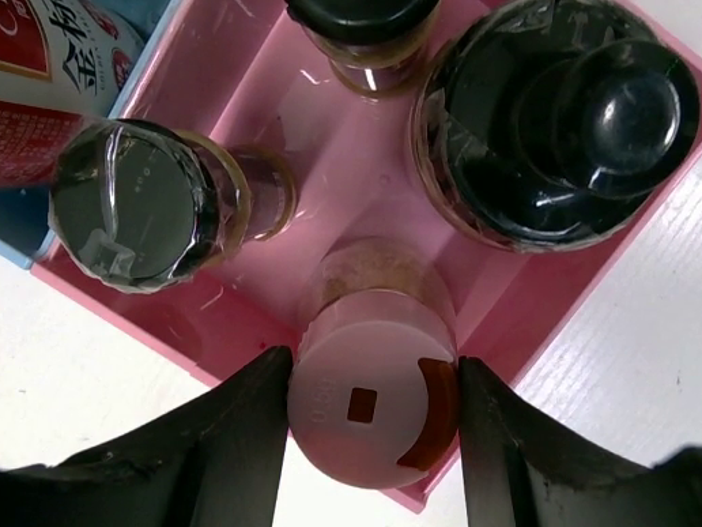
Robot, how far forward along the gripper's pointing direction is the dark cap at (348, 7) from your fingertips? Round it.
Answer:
The dark cap at (348, 7): 4 centimeters.
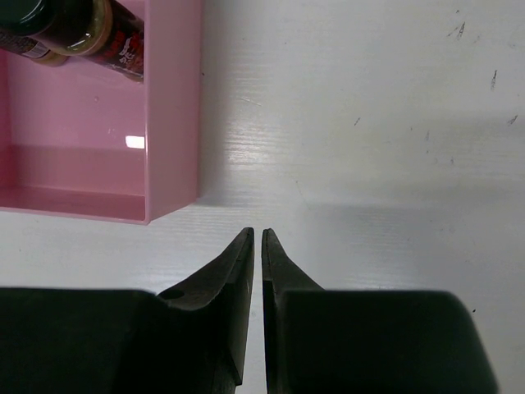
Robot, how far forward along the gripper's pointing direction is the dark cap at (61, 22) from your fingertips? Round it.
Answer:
The dark cap at (61, 22): 6 centimeters.
